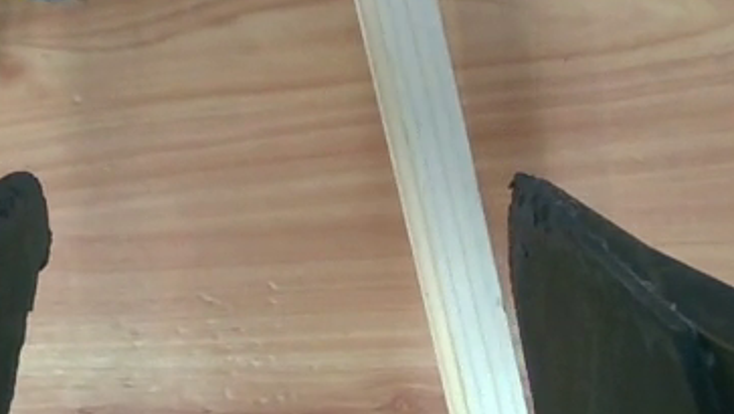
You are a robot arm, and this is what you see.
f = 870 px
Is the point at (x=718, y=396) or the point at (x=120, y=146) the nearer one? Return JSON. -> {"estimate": "point at (x=718, y=396)"}
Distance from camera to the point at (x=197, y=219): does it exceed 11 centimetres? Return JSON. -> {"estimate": true}
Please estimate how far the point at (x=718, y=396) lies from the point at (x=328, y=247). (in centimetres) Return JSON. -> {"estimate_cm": 19.3}
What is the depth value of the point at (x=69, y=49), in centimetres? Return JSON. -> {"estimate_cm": 26.1}
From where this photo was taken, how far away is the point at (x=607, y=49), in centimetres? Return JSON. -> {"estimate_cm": 25.3}
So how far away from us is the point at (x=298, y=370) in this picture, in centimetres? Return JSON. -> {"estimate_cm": 26.9}
